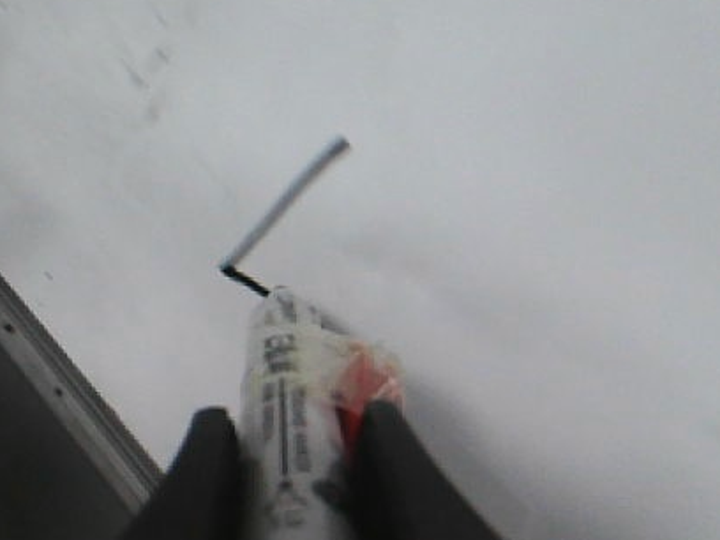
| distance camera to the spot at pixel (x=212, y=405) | 26.8 cm |
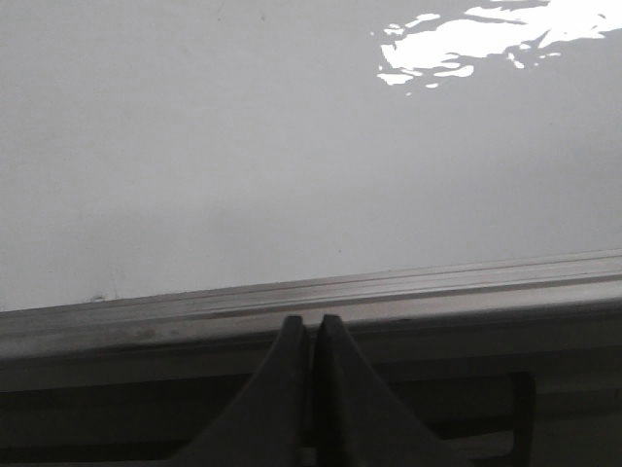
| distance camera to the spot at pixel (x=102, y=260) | 20.2 cm |
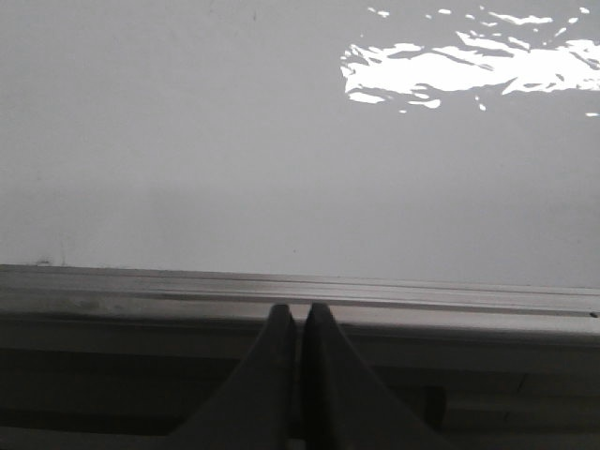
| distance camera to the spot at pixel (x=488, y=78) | 19.5 cm |
